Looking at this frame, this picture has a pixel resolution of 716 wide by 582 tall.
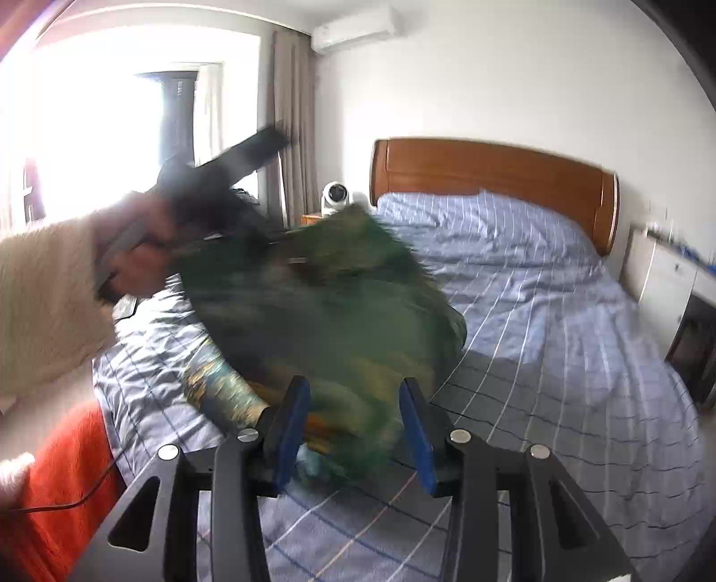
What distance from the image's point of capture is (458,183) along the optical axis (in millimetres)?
1584

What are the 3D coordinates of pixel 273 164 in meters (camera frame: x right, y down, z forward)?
(-0.695, -1.256, 2.081)

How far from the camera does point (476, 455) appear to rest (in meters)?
0.067

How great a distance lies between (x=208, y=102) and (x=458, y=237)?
268.9cm

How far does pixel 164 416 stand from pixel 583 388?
627 mm

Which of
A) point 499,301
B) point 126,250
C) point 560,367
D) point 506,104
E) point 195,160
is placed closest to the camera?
point 126,250

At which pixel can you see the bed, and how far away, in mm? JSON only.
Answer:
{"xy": [559, 336], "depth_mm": 463}

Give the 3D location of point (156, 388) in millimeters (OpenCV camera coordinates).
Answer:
(-314, 126, 342)

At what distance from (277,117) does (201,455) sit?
2519 mm

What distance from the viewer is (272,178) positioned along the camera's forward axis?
214.5 centimetres

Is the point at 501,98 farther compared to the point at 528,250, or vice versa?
the point at 501,98

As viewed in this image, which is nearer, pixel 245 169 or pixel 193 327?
pixel 245 169

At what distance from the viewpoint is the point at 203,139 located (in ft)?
6.792

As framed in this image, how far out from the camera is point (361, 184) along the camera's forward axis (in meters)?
2.152

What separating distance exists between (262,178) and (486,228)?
1.859 meters

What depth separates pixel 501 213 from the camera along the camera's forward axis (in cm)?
126.6

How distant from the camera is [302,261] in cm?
18.9

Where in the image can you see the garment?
(340,314)

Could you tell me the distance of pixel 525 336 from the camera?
0.471m
